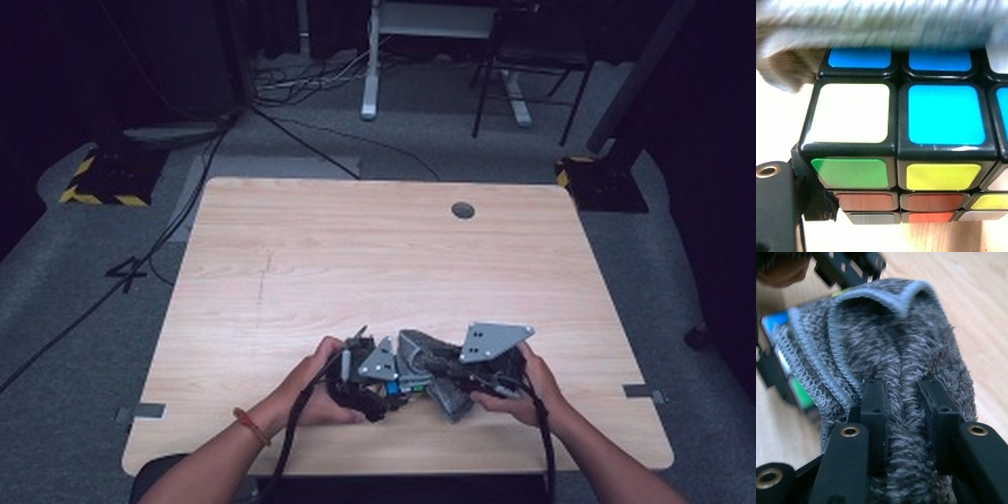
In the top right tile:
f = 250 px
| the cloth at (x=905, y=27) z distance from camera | 7.4 cm |
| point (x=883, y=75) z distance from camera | 7.1 cm |
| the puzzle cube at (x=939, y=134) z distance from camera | 5.9 cm |
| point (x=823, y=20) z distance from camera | 7.6 cm |
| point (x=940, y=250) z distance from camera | 11.5 cm |
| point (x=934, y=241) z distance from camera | 11.8 cm |
